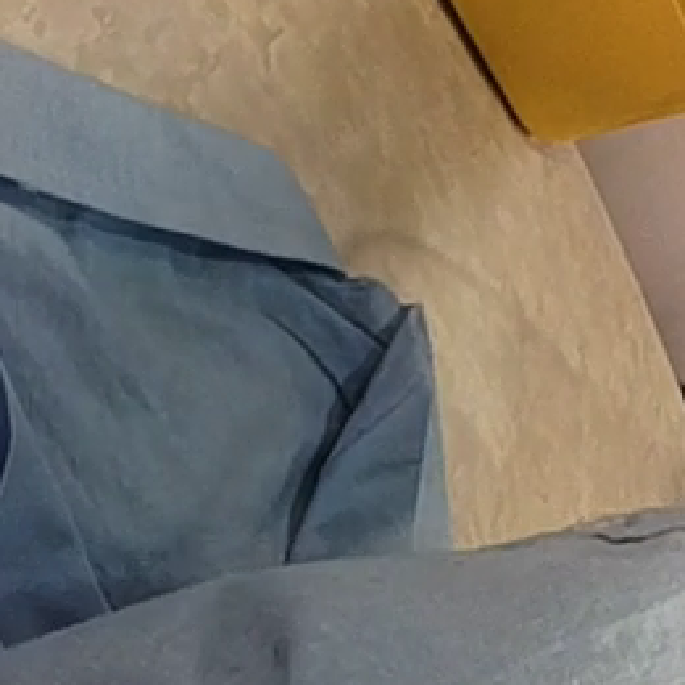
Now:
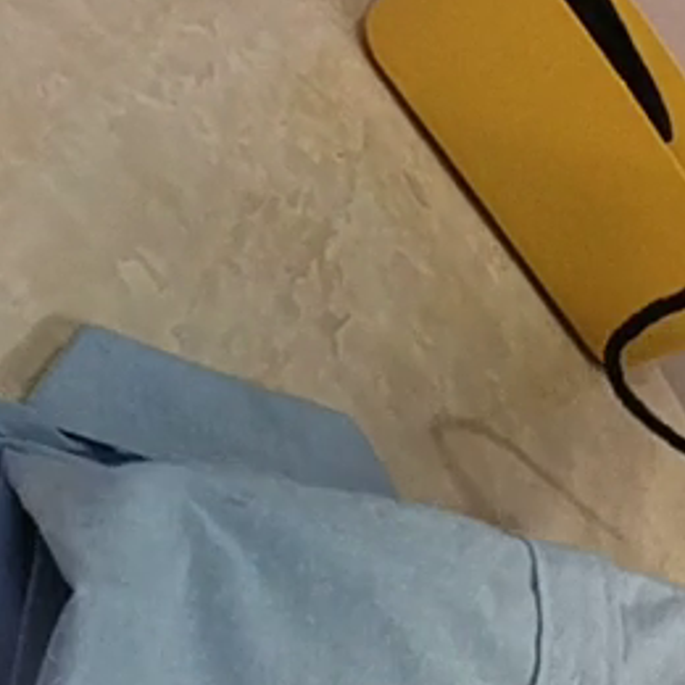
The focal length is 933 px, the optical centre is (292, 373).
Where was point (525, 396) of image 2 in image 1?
[455, 150]
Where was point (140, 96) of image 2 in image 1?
out of view
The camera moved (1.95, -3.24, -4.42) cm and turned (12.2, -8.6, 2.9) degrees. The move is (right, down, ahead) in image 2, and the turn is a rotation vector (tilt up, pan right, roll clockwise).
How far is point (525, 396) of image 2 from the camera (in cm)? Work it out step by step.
In image 1: (455, 150)
Lens distortion: too large to triangulate
Depth by eye ≈ 48.4 cm
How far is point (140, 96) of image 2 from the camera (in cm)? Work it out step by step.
In image 1: out of view, so can't triangulate
Depth by eye ≈ 36.5 cm
